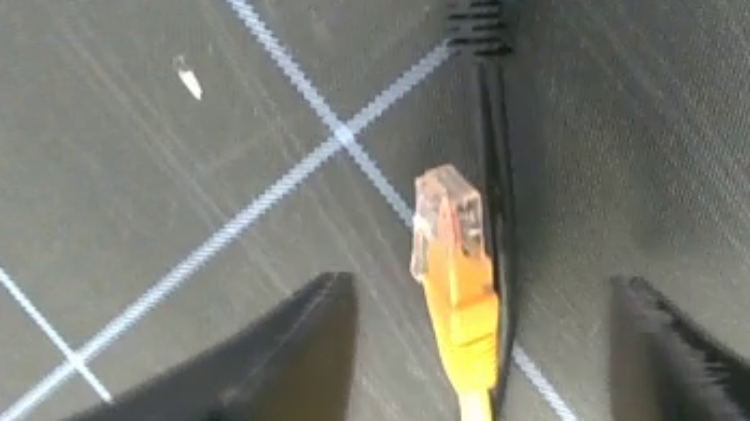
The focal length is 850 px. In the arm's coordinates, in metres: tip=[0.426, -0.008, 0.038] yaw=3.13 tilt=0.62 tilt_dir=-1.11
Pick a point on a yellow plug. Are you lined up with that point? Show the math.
Yellow plug: at (453, 264)
Spot straight below the gripper: (476, 295)
Error right in the picture ≈ -0.002 m
Error up in the picture ≈ 0.008 m
Picture right, in the arm's axes = (cos(yaw), sin(yaw)) = (cos(3.13), sin(3.13)) = (-1.000, 0.012)
Picture up, in the arm's axes = (-sin(yaw), cos(yaw)) = (-0.012, -1.000)
Move = error right × picture right + error up × picture up = -0.002 × (-1.000, 0.012) + 0.008 × (-0.012, -1.000) = (0.002, -0.008) m
Target = tip + move = (0.426, -0.008) + (0.002, -0.008) = (0.428, -0.016) m
Distance to move = √(0.002² + (-0.008)²) = 0.008 m
Lined up (within 0.02 m)? 0.008 < 0.02, so yes
